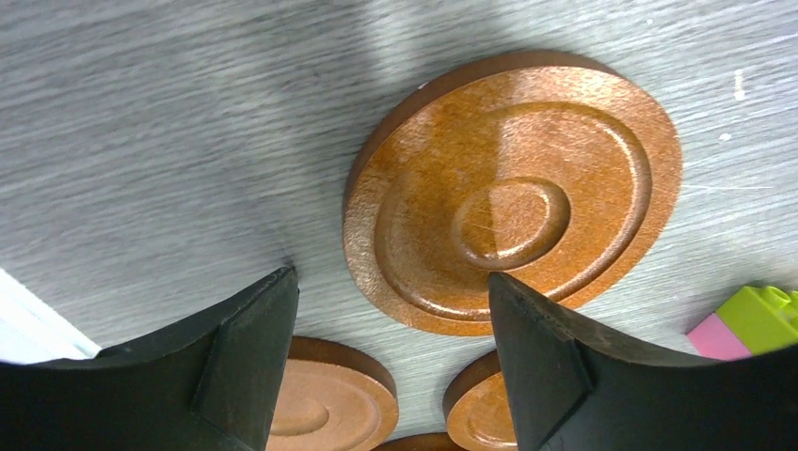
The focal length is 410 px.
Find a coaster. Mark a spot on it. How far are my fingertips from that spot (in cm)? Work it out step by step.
Where the fingertips would meet: at (392, 276), depth ~ 14.9 cm
Coaster: at (517, 173), depth ~ 12.2 cm
Ahead = object depth - fingertip depth = 12.2 - 14.9 = -2.7 cm
Right of the fingertips ~ 3.8 cm
Down from the fingertips ~ -3.4 cm
Total distance = sqrt(ahead**2 + right**2 + down**2) = sqrt((-2.7)**2 + 3.8**2 + (-3.4)**2) = 5.8 cm
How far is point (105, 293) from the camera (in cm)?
14.7
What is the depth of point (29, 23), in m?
0.09
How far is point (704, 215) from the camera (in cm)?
15.4
